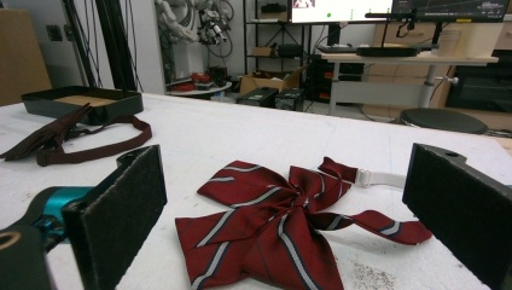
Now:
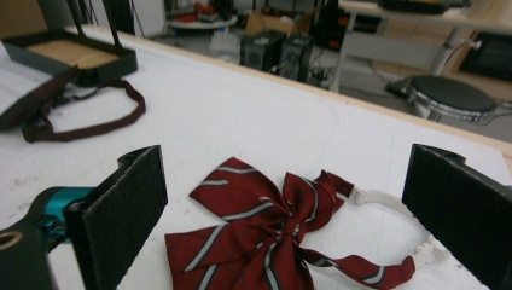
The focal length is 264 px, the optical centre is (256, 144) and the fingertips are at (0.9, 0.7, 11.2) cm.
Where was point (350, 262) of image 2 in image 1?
[366, 216]
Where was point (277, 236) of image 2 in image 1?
[287, 209]
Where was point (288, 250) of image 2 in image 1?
[300, 218]
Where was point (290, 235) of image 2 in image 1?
[300, 206]
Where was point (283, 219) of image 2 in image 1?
[292, 198]
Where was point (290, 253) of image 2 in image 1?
[302, 220]
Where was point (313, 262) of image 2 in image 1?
[327, 227]
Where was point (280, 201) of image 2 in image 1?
[287, 185]
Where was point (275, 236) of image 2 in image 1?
[286, 210]
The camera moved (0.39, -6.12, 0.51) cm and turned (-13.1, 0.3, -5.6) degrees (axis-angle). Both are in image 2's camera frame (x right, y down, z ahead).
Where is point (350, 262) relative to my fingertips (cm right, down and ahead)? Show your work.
In image 1: (366, 216)
Lens distortion: small
Without the rotation = (366, 216) rotated by (13.1, -0.3, 5.6) degrees = (356, 164)
Parallax in y = 164 - 262 = -98 px
Pixels from centre = 164 - 144 = 20 px
Depth = (focal length * move down - pixels from centre * move ahead) / parallax = (264 * (-6.12) - 20 * 0.51) / (-98) = (-1615.68 - 10.2) / (-98) = -1625.88 / (-98) = 16.6 cm
Right of the camera = (x - centre x) * depth / focal length = (350 - 256) * 16.6 / 264 = 5.9 cm
Down from the camera = (y - centre y) * depth / focal length = (262 - 144) * 16.6 / 264 = 7.4 cm
Offset = (right, down, depth) - fingertips = (5.9, 7.4, 16.6) - (0.9, 0.7, 11.2) = (5.0, 6.7, 5.4) cm
Between the fingers? no
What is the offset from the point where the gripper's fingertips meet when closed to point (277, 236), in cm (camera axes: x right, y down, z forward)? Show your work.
In image 1: (287, 209)
Lens distortion: small
Without the rotation = (287, 209) rotated by (13.1, -0.3, 5.6) degrees = (281, 150)
Parallax in y = 150 - 236 = -86 px
Pixels from centre = 150 - 144 = 6 px
Depth = (focal length * move down - pixels from centre * move ahead) / parallax = (264 * (-6.12) - 6 * 0.51) / (-86) = (-1615.68 - 3.06) / (-86) = -1618.74 / (-86) = 18.8 cm
Right of the camera = (x - centre x) * depth / focal length = (277 - 256) * 18.8 / 264 = 1.5 cm
Down from the camera = (y - centre y) * depth / focal length = (236 - 144) * 18.8 / 264 = 6.6 cm
Offset = (right, down, depth) - fingertips = (1.5, 6.6, 18.8) - (0.9, 0.7, 11.2) = (0.6, 5.9, 7.6) cm
Between the fingers? no
